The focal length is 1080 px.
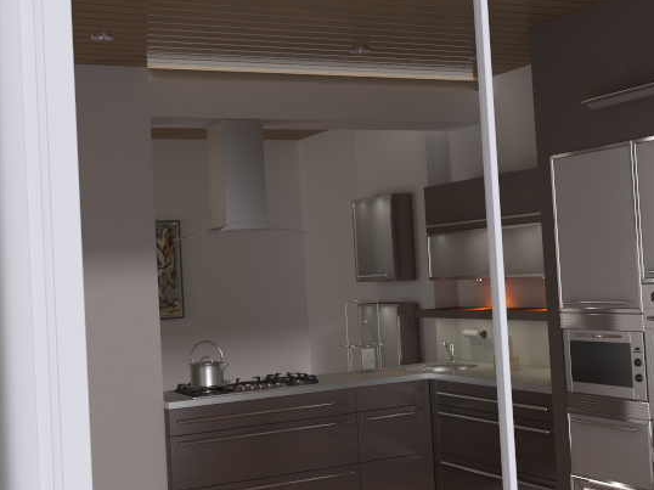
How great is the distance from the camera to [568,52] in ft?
16.5

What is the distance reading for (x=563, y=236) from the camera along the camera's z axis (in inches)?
202

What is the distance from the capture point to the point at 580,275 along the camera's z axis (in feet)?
16.5

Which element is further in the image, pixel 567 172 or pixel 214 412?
pixel 214 412

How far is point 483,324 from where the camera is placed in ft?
22.6

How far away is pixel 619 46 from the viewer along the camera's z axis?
470 cm

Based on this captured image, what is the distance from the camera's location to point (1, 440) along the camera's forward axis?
7.09 ft

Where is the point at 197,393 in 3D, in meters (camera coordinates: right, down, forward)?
(-0.71, 0.81, 6.01)

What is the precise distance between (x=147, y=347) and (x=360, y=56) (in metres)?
1.93

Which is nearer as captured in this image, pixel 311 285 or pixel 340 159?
pixel 340 159

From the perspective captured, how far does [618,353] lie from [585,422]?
16.1 inches

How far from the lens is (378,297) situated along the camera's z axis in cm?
787

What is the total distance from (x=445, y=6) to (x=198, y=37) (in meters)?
1.22

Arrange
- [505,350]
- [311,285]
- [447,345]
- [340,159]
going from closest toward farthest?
1. [505,350]
2. [447,345]
3. [340,159]
4. [311,285]

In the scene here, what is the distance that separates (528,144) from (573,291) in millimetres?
1515

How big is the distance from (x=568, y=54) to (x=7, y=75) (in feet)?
11.1

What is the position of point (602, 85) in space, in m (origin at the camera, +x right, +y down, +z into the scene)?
(1.25, -0.72, 4.81)

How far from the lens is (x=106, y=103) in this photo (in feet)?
18.9

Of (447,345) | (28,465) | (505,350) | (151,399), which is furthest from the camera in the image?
(447,345)

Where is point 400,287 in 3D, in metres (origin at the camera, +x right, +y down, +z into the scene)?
(0.52, 0.30, 7.56)

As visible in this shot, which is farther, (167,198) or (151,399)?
(167,198)

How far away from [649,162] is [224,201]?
2.51 meters

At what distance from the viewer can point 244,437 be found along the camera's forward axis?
19.4 feet
